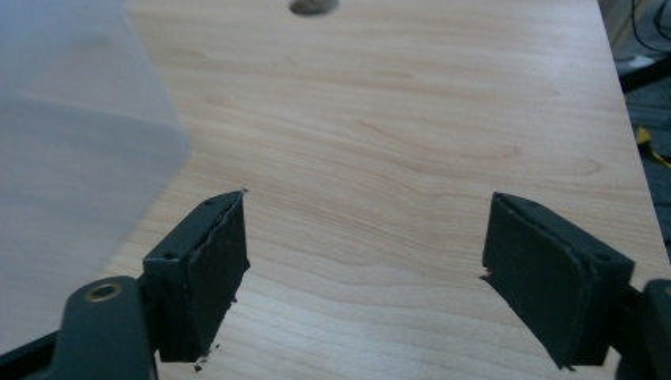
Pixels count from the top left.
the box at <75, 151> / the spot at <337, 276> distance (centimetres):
12.9
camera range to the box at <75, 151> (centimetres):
14.9
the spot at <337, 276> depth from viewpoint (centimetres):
16.2
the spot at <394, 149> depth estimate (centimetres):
20.9
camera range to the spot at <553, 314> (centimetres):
7.3
